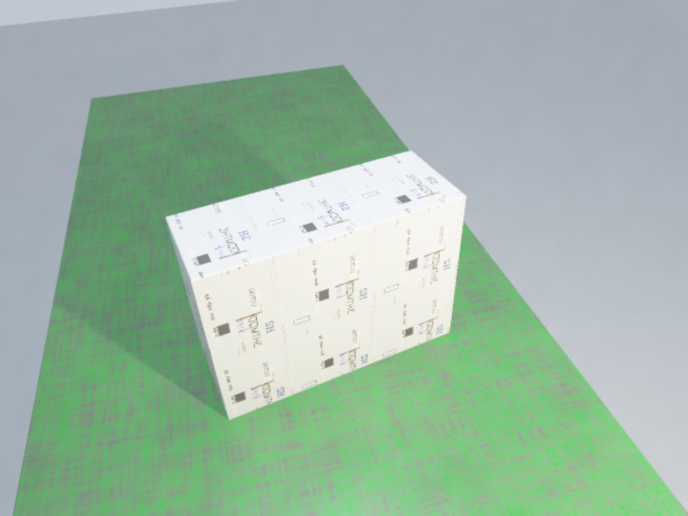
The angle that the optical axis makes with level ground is 39°.
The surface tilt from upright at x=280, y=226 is 90°.
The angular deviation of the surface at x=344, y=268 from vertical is 0°.
